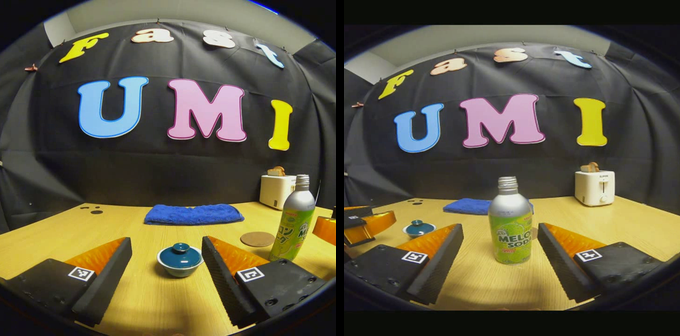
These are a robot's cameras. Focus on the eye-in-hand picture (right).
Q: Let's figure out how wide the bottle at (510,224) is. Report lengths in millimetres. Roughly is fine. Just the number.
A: 63
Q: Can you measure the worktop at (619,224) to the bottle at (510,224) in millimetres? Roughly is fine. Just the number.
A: 349
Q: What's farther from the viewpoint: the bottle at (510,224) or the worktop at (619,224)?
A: worktop
